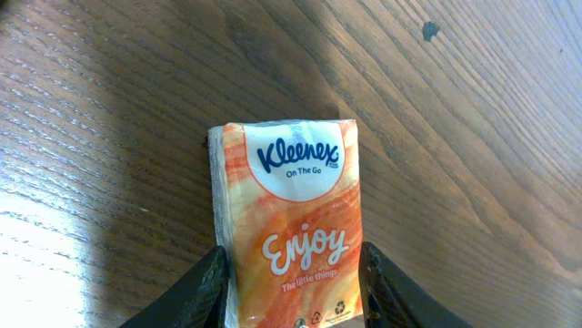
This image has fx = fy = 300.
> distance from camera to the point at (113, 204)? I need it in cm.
Roughly 9.5 cm.
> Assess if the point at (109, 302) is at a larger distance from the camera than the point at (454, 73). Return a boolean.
False
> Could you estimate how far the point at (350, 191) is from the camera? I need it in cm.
Roughly 10.6 cm.
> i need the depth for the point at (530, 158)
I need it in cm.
Roughly 22.4 cm.
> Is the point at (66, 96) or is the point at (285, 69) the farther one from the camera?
The point at (285, 69).
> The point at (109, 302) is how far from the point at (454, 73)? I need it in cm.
Roughly 20.7 cm.
